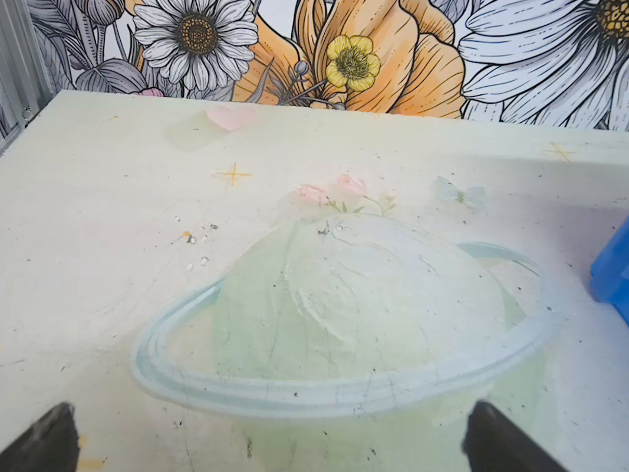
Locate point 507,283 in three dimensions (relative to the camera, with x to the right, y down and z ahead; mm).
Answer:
(130, 29, 289)

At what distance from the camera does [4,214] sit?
10.63 inches

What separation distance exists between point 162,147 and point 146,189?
5.8cm

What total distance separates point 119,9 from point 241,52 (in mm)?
131

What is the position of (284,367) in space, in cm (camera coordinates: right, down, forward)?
(-1.8, 6.7, 22.3)

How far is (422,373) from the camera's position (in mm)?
234

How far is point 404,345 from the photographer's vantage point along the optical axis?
24.4 centimetres

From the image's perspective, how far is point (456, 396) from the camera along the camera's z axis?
0.745 ft

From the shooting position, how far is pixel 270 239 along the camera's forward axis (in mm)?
288

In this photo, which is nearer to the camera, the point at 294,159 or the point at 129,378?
the point at 129,378

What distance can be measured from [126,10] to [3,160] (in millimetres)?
185

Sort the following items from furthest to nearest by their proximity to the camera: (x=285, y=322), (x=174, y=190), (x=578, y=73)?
(x=578, y=73)
(x=174, y=190)
(x=285, y=322)

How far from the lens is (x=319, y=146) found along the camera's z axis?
1.241 feet

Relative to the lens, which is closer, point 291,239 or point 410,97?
point 291,239

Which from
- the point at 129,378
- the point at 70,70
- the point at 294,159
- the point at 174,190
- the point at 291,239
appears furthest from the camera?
the point at 70,70

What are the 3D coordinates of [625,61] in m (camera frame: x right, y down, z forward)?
(0.323, -0.173, 0.439)

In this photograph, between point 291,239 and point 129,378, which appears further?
point 291,239

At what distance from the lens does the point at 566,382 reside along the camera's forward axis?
0.796ft

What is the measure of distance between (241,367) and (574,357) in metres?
0.193

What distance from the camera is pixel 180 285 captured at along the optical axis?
251 mm

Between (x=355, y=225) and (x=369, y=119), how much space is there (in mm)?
160

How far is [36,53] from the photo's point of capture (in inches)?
15.38

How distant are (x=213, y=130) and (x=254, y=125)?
0.042 m
